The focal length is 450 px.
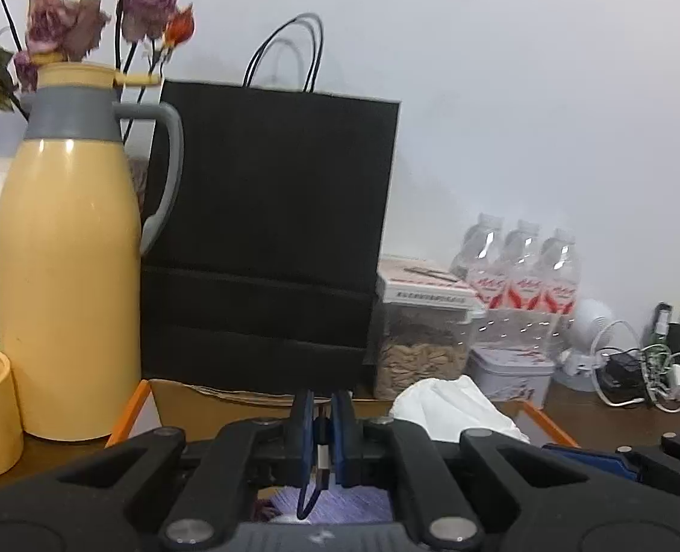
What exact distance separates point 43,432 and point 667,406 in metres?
0.809

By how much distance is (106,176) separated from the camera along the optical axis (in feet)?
1.037

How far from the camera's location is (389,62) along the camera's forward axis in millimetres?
538

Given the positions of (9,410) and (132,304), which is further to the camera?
(132,304)

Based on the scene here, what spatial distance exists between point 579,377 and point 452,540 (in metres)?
0.667

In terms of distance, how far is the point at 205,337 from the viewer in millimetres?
467

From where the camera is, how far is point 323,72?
0.532m

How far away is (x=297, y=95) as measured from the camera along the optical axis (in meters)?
0.436

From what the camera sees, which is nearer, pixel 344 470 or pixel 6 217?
pixel 344 470

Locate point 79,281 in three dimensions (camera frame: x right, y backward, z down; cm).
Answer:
(-19.9, -30.3, 0.3)

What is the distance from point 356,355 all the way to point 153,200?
0.897ft

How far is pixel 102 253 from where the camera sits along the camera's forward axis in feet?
1.032

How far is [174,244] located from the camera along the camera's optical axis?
0.451 m

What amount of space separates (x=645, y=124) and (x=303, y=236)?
610 millimetres

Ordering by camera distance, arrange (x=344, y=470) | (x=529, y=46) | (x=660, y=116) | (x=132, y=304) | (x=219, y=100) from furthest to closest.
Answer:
(x=660, y=116), (x=529, y=46), (x=219, y=100), (x=132, y=304), (x=344, y=470)

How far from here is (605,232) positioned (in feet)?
2.060

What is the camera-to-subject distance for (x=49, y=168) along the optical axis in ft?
0.934

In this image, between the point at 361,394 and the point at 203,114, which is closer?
the point at 203,114

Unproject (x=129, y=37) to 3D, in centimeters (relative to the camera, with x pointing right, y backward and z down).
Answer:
(-19.1, -34.0, -22.3)

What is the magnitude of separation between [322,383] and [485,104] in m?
0.424

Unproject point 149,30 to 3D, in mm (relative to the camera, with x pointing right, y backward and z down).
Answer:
(-169, -337, -224)

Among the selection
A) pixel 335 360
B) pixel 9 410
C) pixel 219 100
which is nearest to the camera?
pixel 9 410

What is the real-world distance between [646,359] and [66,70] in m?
0.863
